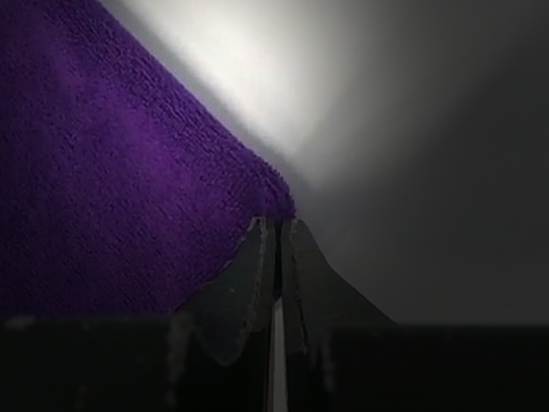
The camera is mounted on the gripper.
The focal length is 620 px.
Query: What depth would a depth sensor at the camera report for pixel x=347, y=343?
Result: 0.036 metres
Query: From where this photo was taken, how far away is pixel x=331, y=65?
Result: 0.151 metres
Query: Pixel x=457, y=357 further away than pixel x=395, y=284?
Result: no
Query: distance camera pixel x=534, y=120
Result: 0.139 metres
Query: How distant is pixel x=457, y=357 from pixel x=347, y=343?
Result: 0.007 metres
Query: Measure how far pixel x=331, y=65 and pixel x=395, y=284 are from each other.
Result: 0.059 metres
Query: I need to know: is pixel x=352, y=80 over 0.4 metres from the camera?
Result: no
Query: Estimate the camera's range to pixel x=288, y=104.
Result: 0.156 metres
